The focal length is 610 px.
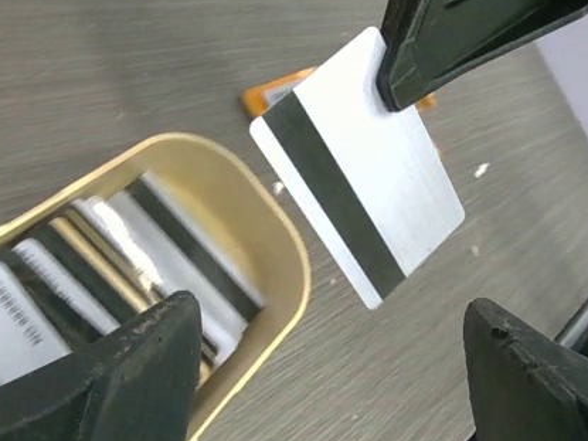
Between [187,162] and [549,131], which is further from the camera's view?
[549,131]

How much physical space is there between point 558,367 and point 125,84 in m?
0.28

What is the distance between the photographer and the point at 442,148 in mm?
494

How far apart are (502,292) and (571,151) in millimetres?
290

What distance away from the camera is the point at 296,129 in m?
0.18

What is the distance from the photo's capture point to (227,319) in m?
0.28

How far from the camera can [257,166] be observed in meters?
0.36

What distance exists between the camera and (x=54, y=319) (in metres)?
0.21

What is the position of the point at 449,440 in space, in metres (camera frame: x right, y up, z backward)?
(0.095, -0.134, -0.363)

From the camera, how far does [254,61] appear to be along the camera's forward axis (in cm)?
39.2

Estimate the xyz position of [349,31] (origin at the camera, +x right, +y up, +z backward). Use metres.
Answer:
(0.044, 0.146, -0.477)

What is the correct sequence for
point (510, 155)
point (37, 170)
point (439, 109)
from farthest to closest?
point (510, 155) > point (439, 109) > point (37, 170)

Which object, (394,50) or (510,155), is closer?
(394,50)

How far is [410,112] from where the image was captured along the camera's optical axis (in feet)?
0.67

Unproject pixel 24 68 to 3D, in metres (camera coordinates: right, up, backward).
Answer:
(-0.123, 0.069, -0.291)

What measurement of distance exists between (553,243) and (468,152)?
4.90 inches

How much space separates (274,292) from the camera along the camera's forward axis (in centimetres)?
29.9

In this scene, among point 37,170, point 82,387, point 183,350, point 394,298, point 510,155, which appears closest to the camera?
point 82,387

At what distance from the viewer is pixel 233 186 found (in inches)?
11.56

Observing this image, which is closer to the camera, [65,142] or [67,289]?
[67,289]

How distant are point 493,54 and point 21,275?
178 millimetres

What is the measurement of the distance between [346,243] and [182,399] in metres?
0.09

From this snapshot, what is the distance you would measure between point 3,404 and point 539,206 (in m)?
0.55
